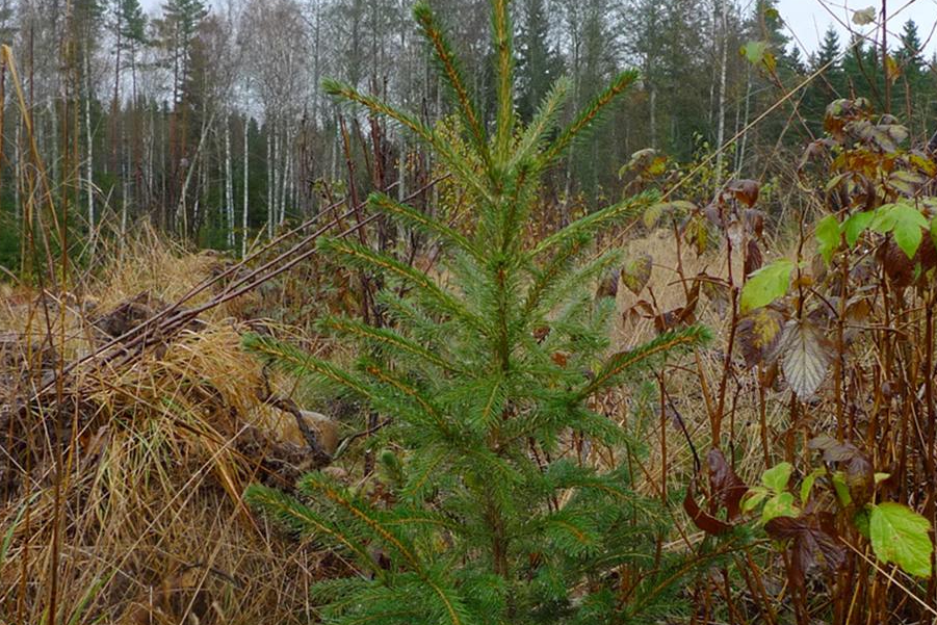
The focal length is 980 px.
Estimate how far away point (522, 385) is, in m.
1.045
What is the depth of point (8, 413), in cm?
159.0
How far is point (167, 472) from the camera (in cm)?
165.0
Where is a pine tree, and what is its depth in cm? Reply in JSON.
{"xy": [494, 440], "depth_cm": 109.9}
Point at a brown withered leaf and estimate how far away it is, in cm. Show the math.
Location: (803, 359)
Edge pixels: (799, 321), (806, 398)
Size in the image = sqrt((806 - 799)**2 + (398 - 321)**2) = 77 px
Physical size ~ 8.0 cm
Depth = focal length * physical size / size in the image = 980 * 8.0 / 77 = 101.8 cm
